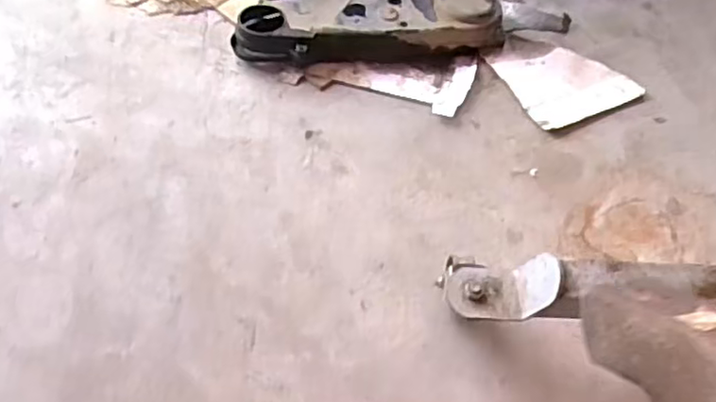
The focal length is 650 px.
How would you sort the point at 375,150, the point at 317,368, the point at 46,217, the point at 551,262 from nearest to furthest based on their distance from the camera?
1. the point at 551,262
2. the point at 317,368
3. the point at 46,217
4. the point at 375,150

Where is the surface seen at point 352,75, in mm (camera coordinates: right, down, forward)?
(-7, -201, 1029)

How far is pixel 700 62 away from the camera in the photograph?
3.570 feet

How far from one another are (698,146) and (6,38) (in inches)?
43.52

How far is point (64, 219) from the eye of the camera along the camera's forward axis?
854mm

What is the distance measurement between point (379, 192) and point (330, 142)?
11.3cm

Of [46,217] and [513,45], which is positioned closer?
[46,217]

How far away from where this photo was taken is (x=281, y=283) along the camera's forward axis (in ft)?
2.67

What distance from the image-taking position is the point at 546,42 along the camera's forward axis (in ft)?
3.59

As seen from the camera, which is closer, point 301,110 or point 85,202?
point 85,202

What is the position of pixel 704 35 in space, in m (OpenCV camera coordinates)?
(0.630, -0.301, 1.135)

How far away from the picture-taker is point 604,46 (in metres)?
1.09

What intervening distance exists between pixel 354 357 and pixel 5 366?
0.39m

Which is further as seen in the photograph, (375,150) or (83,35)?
(83,35)

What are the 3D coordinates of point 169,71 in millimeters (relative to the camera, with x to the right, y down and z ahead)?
(-296, -206, 1037)

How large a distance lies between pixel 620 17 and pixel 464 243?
0.59m

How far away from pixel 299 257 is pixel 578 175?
41.9 cm

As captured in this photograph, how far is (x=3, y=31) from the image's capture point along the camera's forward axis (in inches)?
42.02

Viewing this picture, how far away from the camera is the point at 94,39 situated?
1.07 m

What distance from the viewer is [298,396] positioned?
2.408 feet

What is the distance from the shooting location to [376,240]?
855 millimetres

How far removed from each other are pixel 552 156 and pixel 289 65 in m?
0.43

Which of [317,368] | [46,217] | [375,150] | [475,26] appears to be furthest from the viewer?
[475,26]
